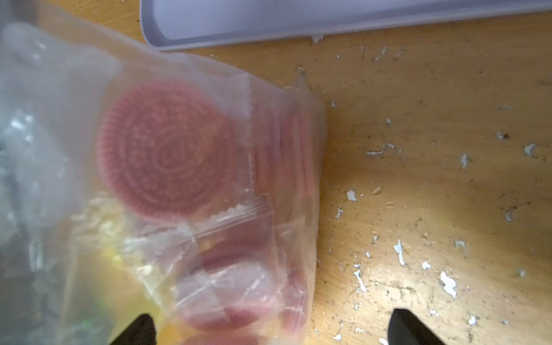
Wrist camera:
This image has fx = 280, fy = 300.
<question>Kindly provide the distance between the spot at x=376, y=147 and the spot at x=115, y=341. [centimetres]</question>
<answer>13.8</answer>
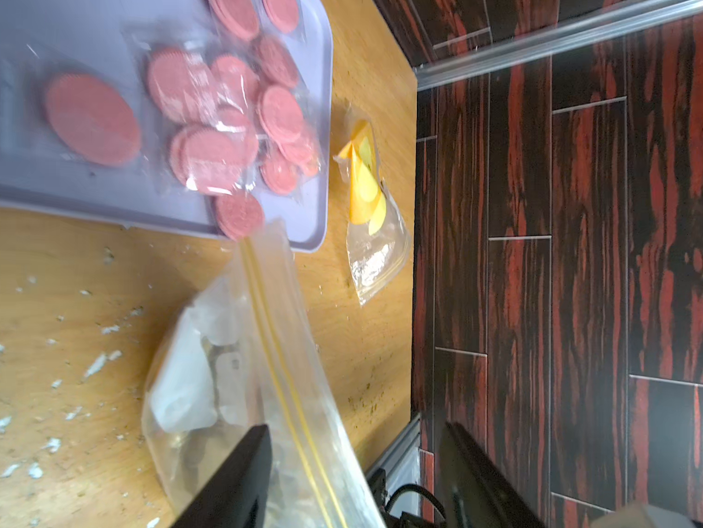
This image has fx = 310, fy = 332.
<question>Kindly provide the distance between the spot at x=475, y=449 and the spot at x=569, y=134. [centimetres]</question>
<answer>68.0</answer>
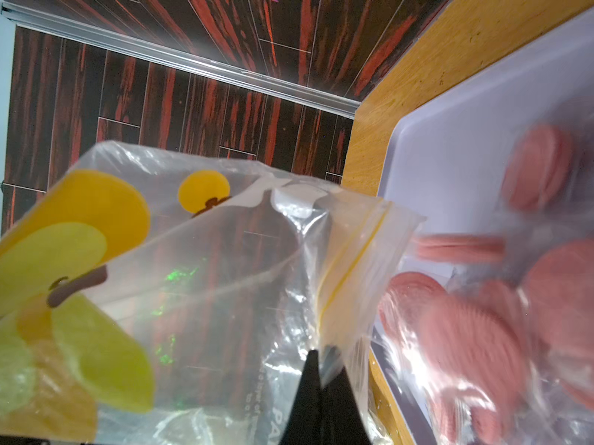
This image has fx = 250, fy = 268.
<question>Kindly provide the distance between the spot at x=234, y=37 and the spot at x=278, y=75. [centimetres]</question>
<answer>18.3</answer>
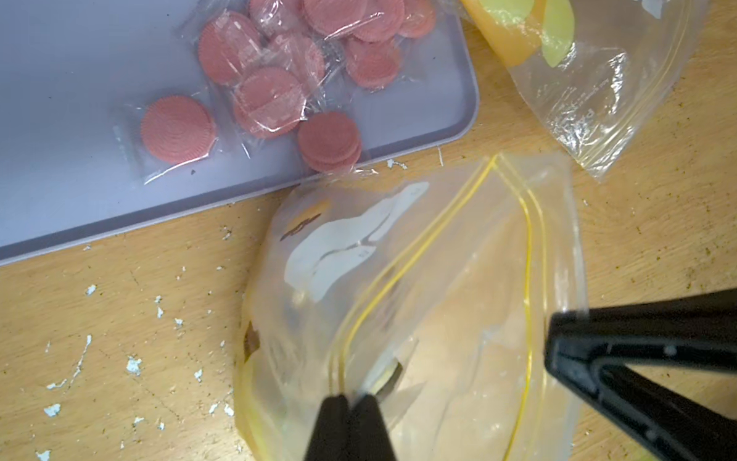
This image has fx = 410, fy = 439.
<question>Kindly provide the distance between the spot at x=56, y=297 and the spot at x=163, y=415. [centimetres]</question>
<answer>9.9</answer>
